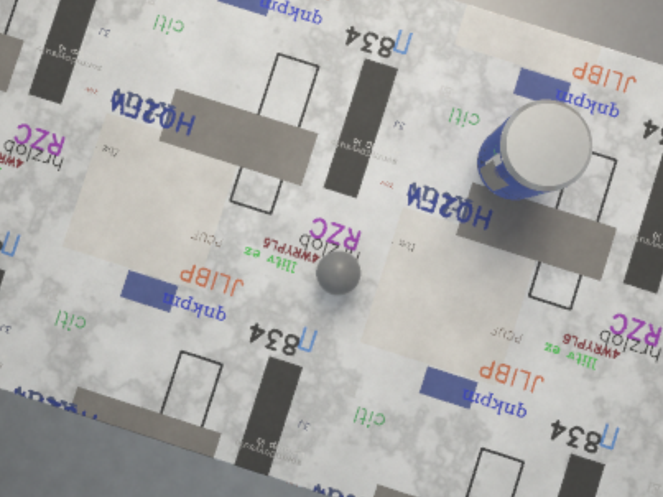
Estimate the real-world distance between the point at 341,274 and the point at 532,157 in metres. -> 0.196 m
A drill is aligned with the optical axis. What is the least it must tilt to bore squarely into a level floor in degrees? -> 5 degrees
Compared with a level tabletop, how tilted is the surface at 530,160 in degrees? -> 0 degrees
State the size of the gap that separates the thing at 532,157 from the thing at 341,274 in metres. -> 0.145 m
